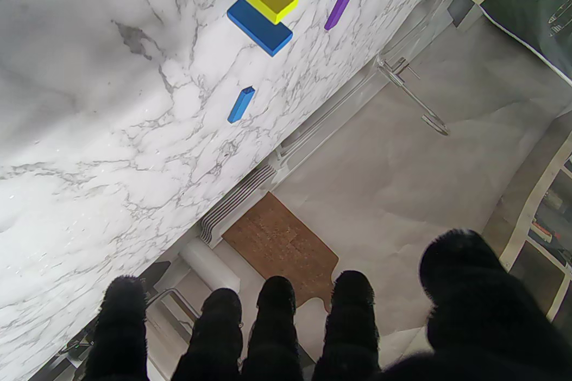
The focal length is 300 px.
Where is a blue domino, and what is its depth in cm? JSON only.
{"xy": [247, 93], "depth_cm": 31.9}
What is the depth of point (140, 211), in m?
0.345
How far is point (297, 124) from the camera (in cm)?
69.0
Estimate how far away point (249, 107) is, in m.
0.362
